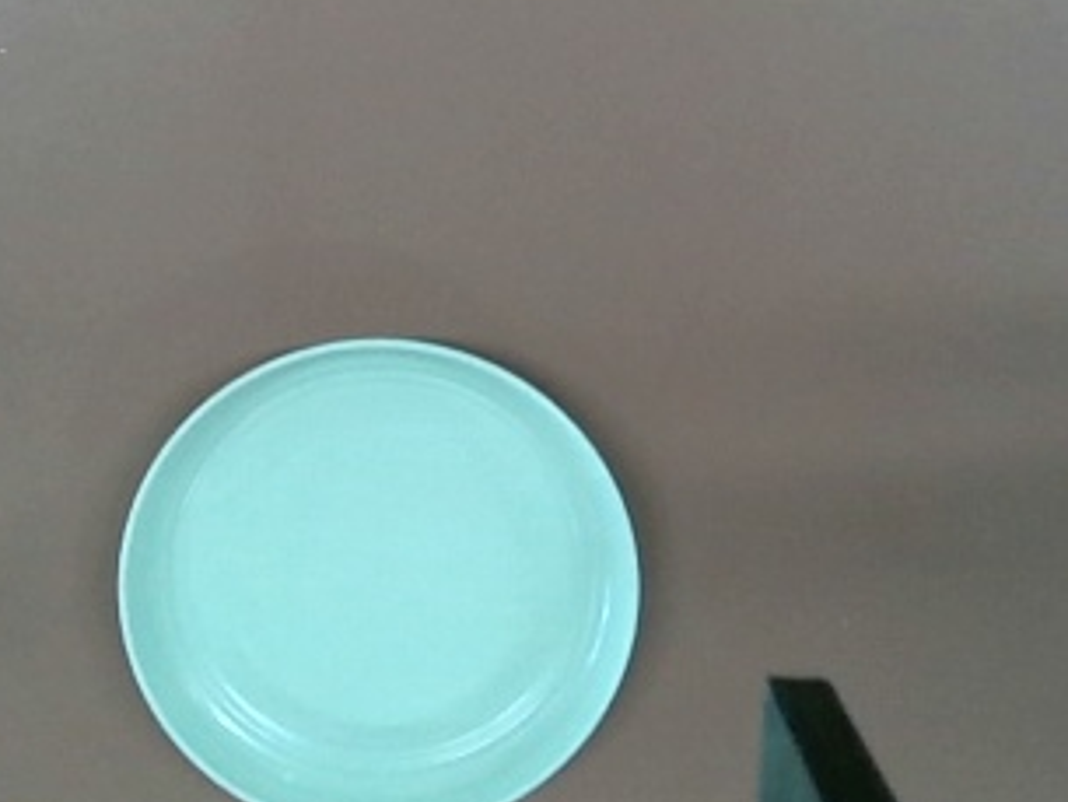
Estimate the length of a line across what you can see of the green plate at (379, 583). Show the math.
Actual span ≈ 19.9 cm
Opposite edges: (120, 588), (642, 588)
Span in pixels = 642 - 120 = 522 px
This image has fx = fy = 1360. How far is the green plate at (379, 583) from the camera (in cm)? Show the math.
Distance = focal length · actual span / span in pixels = 1360 · 19.9 / 522 = 51.8 cm
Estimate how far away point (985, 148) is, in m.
0.52
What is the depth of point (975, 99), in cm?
51.7
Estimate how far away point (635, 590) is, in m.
0.51
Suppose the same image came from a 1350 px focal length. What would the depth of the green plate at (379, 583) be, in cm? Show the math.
Distance = focal length · actual span / span in pixels = 1350 · 19.9 / 522 = 51.5 cm
